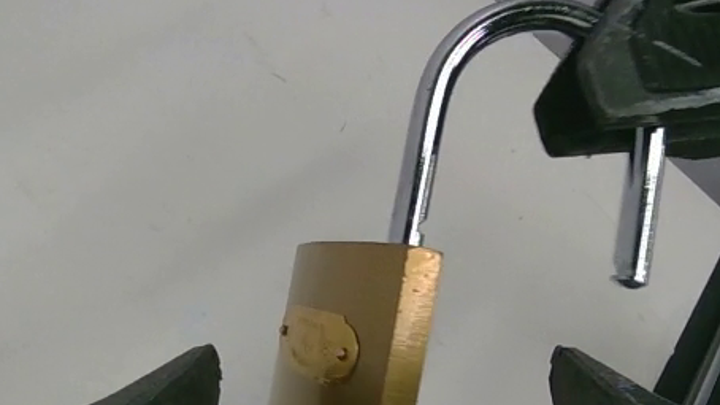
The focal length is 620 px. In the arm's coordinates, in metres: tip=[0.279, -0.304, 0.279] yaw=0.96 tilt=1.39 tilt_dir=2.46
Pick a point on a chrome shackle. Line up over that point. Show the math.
Chrome shackle: pixel (424, 137)
Going straight down, the gripper lands at: (383, 361)
Offset right in the picture ≈ -0.005 m, after correcting for the viewing angle (in raw pixels, the point is right of the landing spot)
Offset up in the picture ≈ 0.035 m
Picture right, in the arm's axes = (cos(yaw), sin(yaw)) = (cos(0.96), sin(0.96)) = (0.574, 0.819)
Picture up, in the arm's axes = (-sin(yaw), cos(yaw)) = (-0.819, 0.574)
Move = offset right · picture right + offset up · picture up = -0.005 · (0.574, 0.819) + 0.035 · (-0.819, 0.574) = (-0.032, 0.016) m
Goal = tip + move = (0.279, -0.304) + (-0.032, 0.016) = (0.247, -0.288) m
Length of the move = √((-0.032)² + 0.016²) = 0.036 m
Already lined up (within 0.02 m)? 0.036 ≥ 0.02, so no
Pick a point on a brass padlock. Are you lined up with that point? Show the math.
Brass padlock: pixel (351, 375)
Going straight down, the gripper lands at: (383, 361)
Offset right in the picture ≈ -0.012 m
Offset up in the picture ≈ -0.011 m
Picture right, in the arm's axes = (cos(yaw), sin(yaw)) = (cos(0.96), sin(0.96)) = (0.574, 0.819)
Picture up, in the arm's axes = (-sin(yaw), cos(yaw)) = (-0.819, 0.574)
Move = offset right · picture right + offset up · picture up = -0.012 · (0.574, 0.819) + (-0.011) · (-0.819, 0.574) = (0.002, -0.016) m
Goal = tip + move = (0.279, -0.304) + (0.002, -0.016) = (0.281, -0.320) m
Length of the move = √(0.002² + (-0.016)²) = 0.016 m
Lined up (within 0.02 m)? 0.016 < 0.02, so yes
